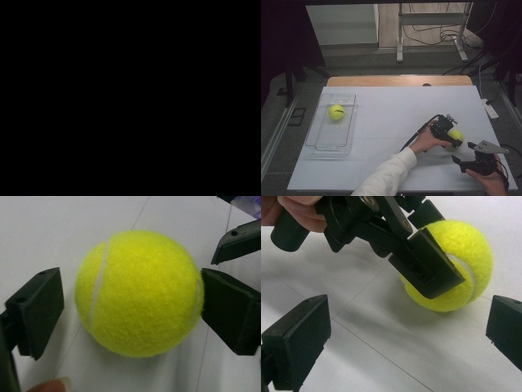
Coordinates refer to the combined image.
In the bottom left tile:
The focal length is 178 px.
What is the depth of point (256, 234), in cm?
9.7
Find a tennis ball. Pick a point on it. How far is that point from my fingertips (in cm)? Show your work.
Where the fingertips would meet: at (126, 286), depth: about 10.8 cm
Tennis ball: at (139, 292), depth: about 6.8 cm
Ahead = object depth - fingertip depth = 6.8 - 10.8 = -4.0 cm
Right of the fingertips: about 0.4 cm
Down from the fingertips: about 0.4 cm
Distance = sqrt(ahead^2 + right^2 + down^2) = sqrt((-4.0)^2 + 0.4^2 + 0.4^2) = 4.0 cm
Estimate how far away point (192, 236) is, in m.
0.18
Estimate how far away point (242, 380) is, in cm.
13.9
